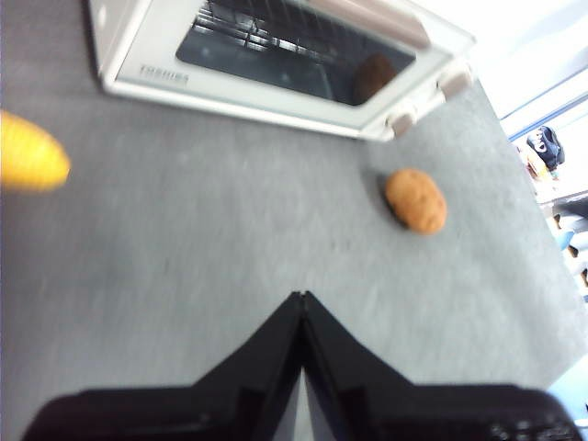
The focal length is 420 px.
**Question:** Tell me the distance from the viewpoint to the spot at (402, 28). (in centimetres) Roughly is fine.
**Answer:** Approx. 34 cm

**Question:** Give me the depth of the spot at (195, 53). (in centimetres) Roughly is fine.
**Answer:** Approx. 33 cm

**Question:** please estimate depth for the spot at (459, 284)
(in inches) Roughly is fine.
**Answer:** Approx. 23 in

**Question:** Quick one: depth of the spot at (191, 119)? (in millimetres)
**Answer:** Approx. 414 mm

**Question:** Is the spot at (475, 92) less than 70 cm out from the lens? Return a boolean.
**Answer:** False

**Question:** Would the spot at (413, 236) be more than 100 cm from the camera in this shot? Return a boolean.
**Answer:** False

